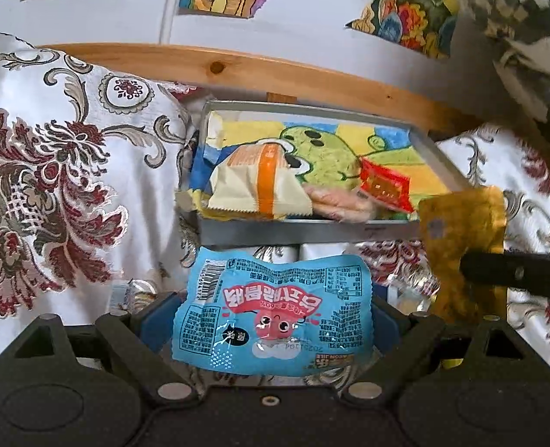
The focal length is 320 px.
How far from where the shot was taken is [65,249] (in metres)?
0.190

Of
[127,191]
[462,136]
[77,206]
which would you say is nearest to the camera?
[77,206]

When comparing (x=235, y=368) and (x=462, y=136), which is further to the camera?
(x=462, y=136)

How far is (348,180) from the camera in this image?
1.311 ft

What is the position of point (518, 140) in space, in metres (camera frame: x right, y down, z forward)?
(0.413, -0.138, 0.425)

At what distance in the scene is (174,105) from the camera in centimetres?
36.0

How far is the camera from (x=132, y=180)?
0.852 feet

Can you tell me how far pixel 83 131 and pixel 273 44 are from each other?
1.192 ft

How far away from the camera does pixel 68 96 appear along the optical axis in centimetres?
25.6

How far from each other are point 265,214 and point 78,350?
19.1cm

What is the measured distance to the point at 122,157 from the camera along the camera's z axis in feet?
0.870

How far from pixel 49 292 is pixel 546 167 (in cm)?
62.2

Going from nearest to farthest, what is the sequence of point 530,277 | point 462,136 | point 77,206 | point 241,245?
point 530,277, point 77,206, point 241,245, point 462,136

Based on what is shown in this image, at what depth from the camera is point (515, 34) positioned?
0.313m

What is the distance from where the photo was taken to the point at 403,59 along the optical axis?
532mm

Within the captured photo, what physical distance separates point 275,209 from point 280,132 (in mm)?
245

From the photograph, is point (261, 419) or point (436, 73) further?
point (436, 73)

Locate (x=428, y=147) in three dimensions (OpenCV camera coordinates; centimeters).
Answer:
(24.8, -12.3, 47.6)

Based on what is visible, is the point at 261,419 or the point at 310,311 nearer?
the point at 261,419

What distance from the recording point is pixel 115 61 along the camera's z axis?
39.3 cm

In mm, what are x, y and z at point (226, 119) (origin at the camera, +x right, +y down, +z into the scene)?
(-70, -152, 454)

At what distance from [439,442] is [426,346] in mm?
37

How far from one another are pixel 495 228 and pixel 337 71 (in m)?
0.406
